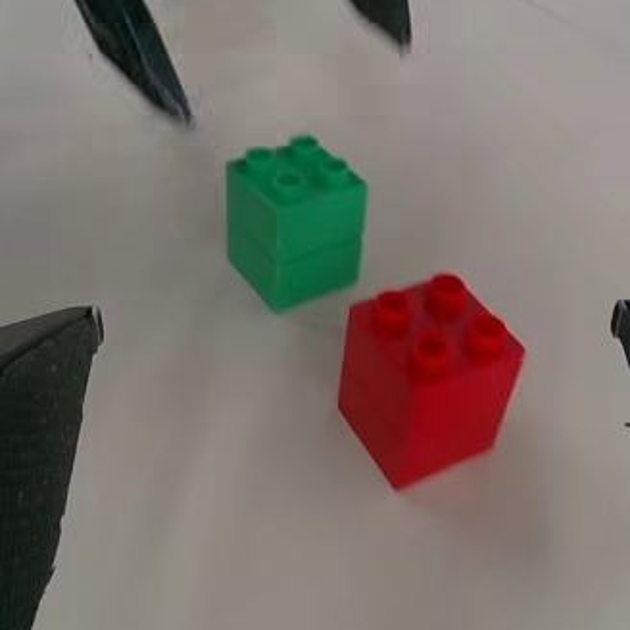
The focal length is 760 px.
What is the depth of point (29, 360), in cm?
8.0
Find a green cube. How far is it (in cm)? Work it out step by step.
Position in the image: (296, 200)
Endpoints: (230, 214), (364, 181)
Apparent size = √((364 − 230)² + (214 − 181)²) = 138 px
Real size ≈ 4.3 cm
Depth = focal length × real size / apparent size = 760 × 4.3 / 138 = 23.7 cm
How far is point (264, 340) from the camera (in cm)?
23.0
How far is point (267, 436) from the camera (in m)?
0.202
